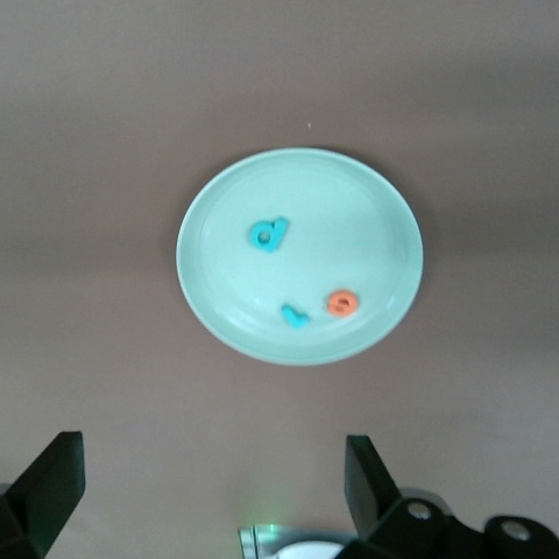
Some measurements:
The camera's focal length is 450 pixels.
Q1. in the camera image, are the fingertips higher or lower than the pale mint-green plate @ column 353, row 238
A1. Lower

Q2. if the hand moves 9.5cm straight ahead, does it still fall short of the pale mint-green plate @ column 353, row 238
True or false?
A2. True

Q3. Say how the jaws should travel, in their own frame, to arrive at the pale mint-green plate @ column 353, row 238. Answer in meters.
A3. Right by 0.10m, up by 0.07m, forward by 0.22m

